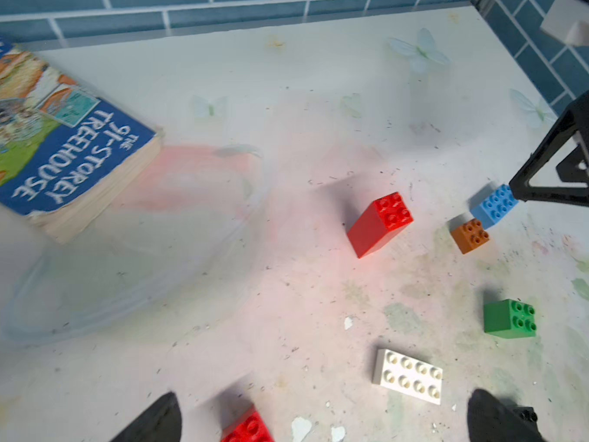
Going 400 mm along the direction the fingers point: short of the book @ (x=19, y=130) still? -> no
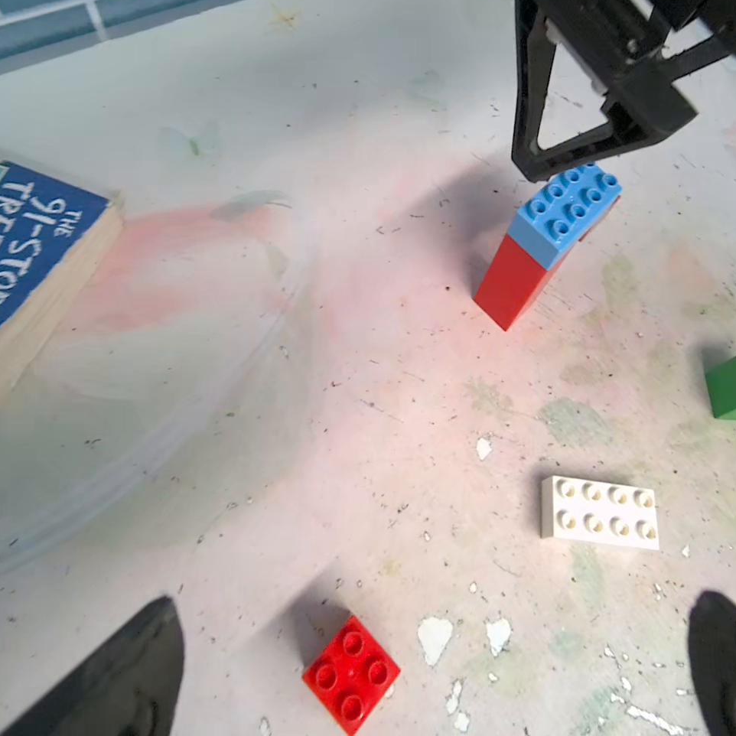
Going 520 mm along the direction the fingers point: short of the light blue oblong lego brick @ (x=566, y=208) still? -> no
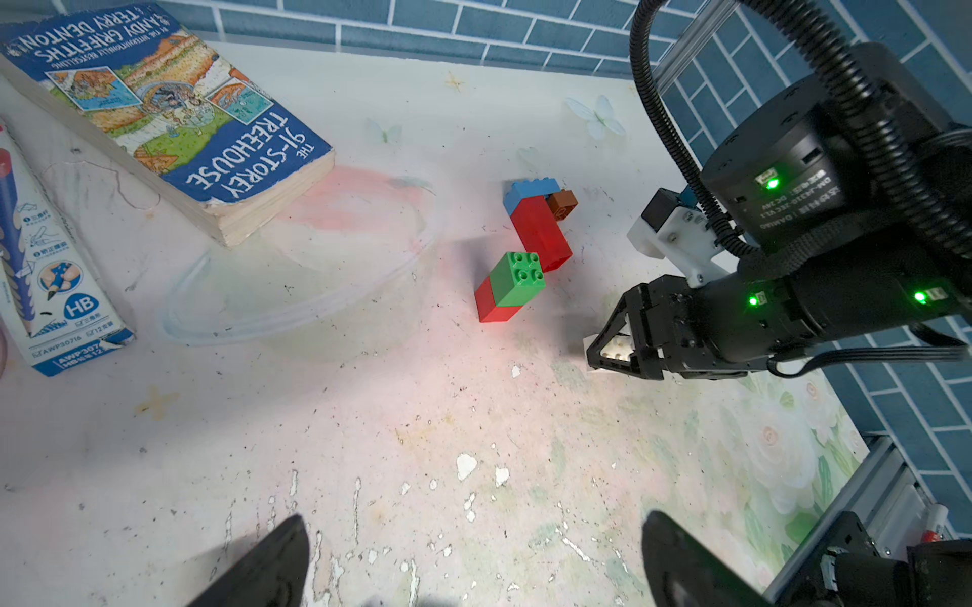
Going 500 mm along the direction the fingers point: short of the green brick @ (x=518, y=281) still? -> no
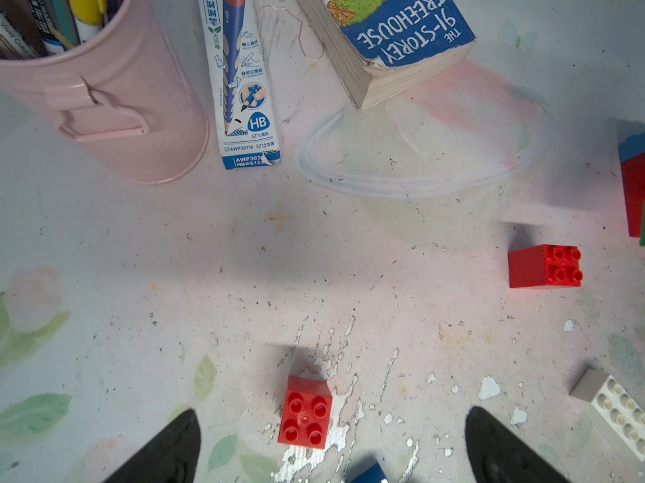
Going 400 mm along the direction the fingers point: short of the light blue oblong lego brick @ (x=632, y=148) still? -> no
